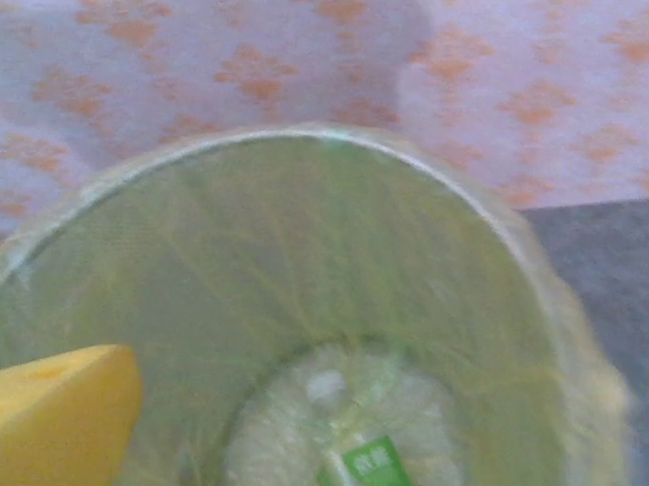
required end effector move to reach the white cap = Left: 2 inches / down: 12 inches / forward: 10 inches.
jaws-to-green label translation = Left: 1 inch / down: 11 inches / forward: 7 inches.
